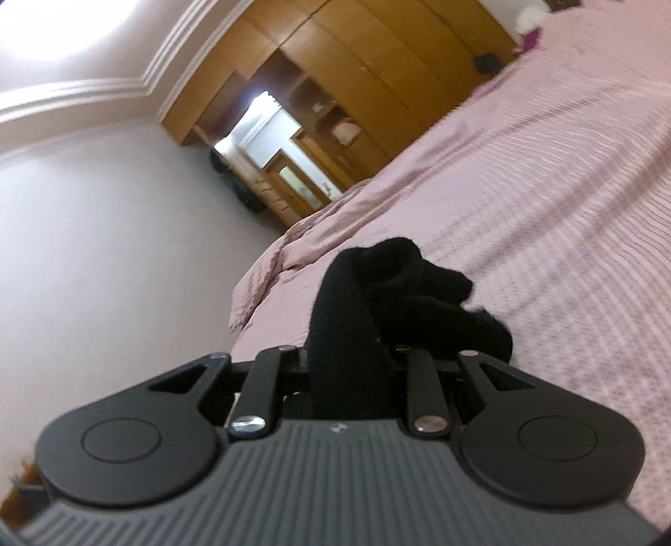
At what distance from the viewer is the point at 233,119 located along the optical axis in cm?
307.1

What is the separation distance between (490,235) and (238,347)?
0.799 m

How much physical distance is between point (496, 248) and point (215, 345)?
2023mm

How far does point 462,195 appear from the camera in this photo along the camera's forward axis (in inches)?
19.70

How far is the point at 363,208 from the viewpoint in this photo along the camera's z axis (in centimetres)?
92.2

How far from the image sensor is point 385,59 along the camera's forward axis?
2.156 meters

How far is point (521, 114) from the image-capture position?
0.548 metres

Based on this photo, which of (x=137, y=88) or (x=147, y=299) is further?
(x=137, y=88)

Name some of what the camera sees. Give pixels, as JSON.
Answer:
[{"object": "black garment", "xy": [377, 294]}]

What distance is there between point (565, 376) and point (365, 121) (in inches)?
103.75

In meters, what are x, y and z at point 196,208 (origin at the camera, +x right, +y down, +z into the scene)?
(-1.266, -0.465, 2.495)

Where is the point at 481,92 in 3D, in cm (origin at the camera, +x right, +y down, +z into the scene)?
(50.2, -60.5, 91.3)

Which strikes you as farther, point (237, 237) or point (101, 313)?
point (237, 237)

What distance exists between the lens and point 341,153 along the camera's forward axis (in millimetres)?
2929

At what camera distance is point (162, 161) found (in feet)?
7.984

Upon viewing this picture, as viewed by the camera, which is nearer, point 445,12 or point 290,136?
point 445,12

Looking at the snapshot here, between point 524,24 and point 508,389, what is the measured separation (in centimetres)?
207.7

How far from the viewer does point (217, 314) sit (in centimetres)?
211.4
